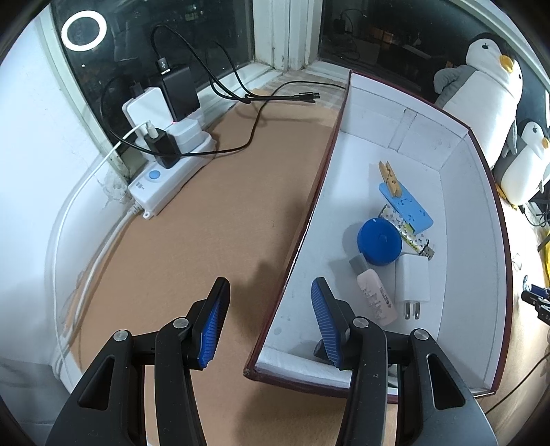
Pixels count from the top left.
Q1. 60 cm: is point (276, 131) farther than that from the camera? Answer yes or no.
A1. no

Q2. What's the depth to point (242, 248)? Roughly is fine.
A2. 21 cm

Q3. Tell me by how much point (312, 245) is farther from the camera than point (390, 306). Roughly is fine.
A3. 5 cm

